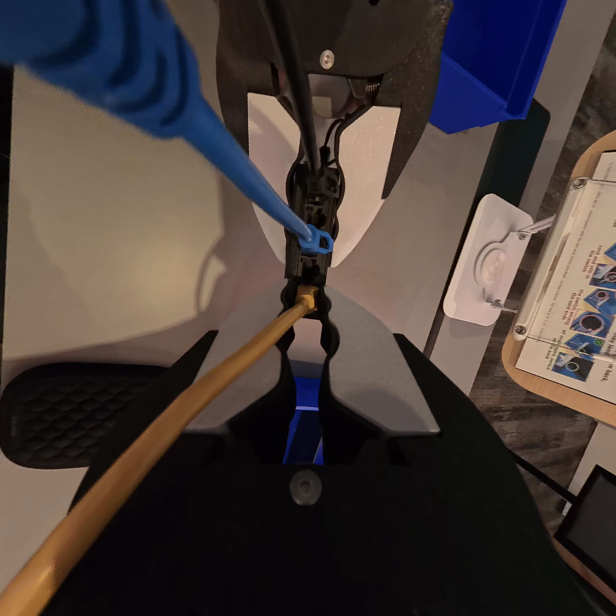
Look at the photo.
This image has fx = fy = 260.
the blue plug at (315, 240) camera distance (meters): 0.12
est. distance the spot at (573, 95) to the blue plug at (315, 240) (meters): 0.68
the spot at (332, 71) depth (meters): 0.11
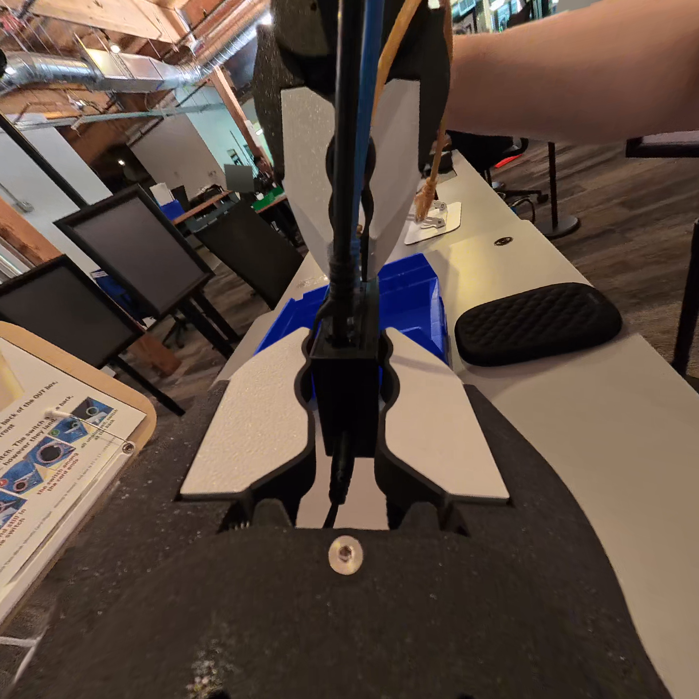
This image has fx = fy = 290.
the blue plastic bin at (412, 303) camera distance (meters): 0.55
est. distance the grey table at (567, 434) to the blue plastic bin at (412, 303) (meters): 0.33
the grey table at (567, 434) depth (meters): 0.28
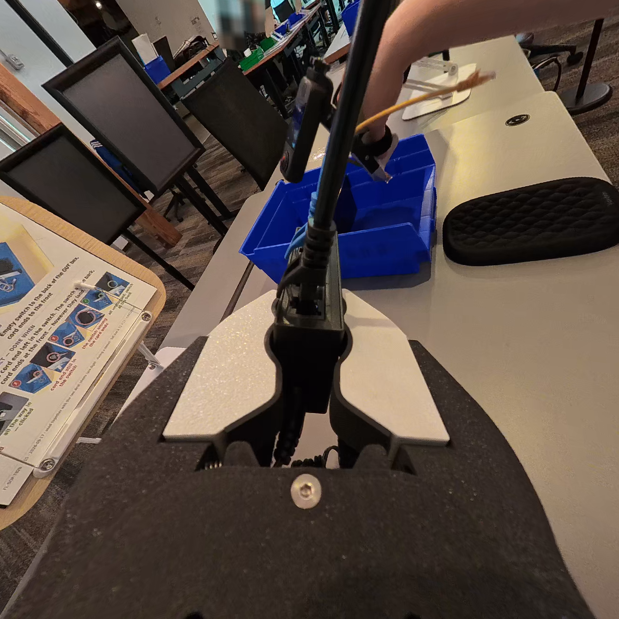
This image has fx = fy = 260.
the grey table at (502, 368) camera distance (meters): 0.27
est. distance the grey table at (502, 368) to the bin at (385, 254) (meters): 0.19
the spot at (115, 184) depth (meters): 0.92
